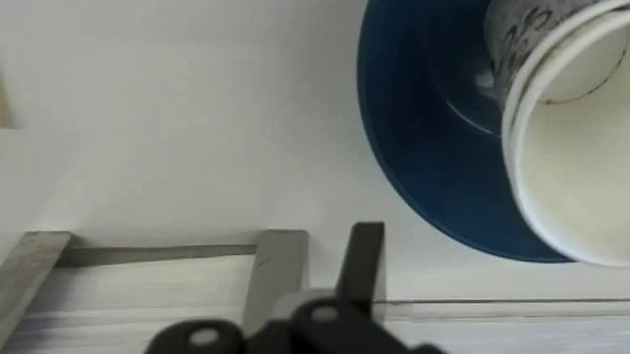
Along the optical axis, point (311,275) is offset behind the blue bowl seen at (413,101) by 8.2 cm.
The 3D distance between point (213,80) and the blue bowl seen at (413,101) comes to 9.4 cm.
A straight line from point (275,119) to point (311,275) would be 9.5 cm long.
